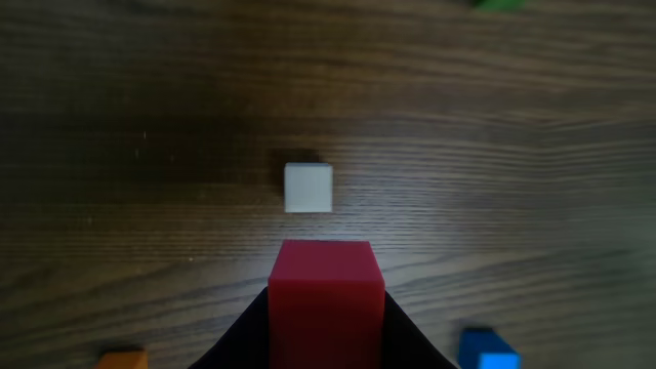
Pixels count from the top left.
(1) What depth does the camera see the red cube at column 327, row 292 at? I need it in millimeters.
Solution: 81mm
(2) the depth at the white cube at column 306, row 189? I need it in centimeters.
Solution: 19.1cm
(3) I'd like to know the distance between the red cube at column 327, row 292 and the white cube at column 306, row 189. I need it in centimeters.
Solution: 11.4cm
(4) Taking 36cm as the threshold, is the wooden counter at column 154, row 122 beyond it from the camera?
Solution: no
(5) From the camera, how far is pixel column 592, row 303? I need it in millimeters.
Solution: 241mm
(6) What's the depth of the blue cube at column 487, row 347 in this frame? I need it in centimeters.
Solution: 21.6cm
